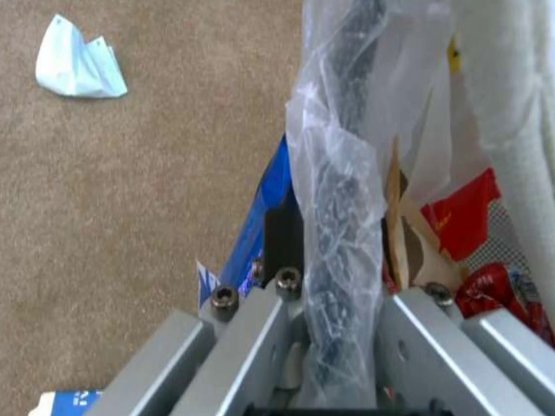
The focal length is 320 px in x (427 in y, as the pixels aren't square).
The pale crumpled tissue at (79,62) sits forty-eight centimetres from the camera.
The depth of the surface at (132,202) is forty-six centimetres.
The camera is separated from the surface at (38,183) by forty-four centimetres.
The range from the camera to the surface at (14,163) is forty-five centimetres.
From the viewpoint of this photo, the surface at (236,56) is fifty-nine centimetres away.
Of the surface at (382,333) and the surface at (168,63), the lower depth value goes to the surface at (382,333).
